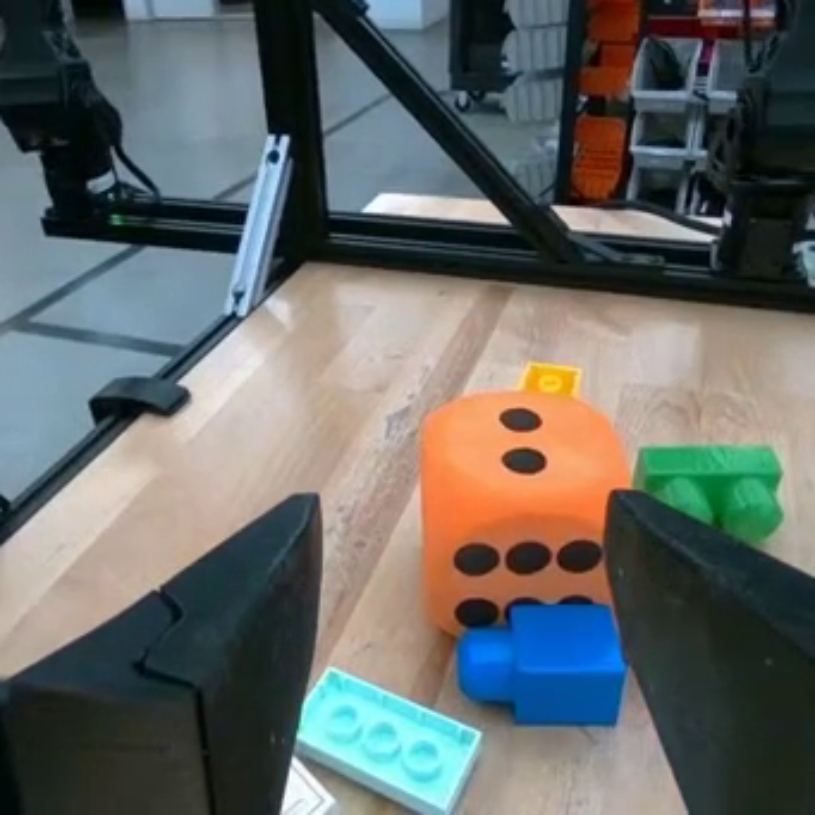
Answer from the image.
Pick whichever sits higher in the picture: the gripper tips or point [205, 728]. the gripper tips
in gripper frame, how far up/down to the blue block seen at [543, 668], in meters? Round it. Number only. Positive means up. -0.13
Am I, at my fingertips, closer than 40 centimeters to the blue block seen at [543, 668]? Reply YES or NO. YES
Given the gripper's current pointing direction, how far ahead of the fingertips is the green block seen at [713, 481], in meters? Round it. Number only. 0.22
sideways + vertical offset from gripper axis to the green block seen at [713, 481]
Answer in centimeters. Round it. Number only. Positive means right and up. (14, -11)
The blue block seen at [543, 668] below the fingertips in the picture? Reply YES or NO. YES
